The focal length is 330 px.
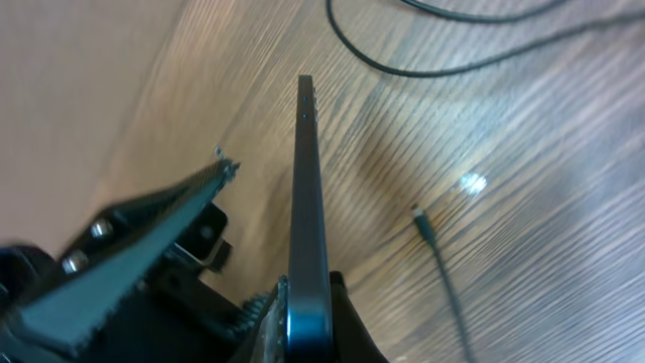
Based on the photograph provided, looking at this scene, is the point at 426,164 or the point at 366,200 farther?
the point at 366,200

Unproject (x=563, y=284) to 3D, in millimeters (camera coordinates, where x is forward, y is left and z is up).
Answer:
(229, -173, -74)

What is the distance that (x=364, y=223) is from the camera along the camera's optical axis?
0.300 metres

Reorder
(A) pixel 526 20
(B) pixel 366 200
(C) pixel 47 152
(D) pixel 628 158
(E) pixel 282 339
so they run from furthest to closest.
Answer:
1. (C) pixel 47 152
2. (B) pixel 366 200
3. (A) pixel 526 20
4. (D) pixel 628 158
5. (E) pixel 282 339

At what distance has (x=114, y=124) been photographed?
46.6 centimetres

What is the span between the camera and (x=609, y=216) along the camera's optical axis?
217 millimetres

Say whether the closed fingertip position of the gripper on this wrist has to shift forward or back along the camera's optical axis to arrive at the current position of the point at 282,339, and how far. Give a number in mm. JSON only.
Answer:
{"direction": "back", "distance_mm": 32}

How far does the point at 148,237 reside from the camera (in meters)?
0.115

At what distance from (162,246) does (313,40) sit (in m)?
0.264

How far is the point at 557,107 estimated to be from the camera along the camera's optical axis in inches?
8.98

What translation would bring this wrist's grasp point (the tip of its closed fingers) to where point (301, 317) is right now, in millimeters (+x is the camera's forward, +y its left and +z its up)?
(-28, 3, 7)

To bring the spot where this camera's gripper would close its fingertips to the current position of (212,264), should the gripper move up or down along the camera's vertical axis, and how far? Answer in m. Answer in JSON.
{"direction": "down", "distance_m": 0.020}

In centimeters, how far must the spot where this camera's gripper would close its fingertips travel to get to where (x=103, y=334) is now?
9.8

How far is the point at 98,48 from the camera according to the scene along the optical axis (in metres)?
0.382

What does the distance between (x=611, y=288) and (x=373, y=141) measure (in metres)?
0.198

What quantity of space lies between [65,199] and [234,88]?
1.148 feet

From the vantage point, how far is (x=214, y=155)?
0.391 m

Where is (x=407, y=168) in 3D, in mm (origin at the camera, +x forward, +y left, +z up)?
(280, -75, 10)

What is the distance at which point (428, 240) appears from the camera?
270 mm

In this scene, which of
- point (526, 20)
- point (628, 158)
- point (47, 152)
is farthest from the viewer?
point (47, 152)

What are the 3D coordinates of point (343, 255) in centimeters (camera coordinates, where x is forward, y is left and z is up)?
(31.1, -2.2, -7.2)

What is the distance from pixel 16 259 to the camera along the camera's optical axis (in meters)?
0.184

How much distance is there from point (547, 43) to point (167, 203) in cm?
26.6

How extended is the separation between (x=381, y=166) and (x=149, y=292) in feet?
0.663

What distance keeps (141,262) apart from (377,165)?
21.5 centimetres

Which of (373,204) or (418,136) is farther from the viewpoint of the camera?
(373,204)
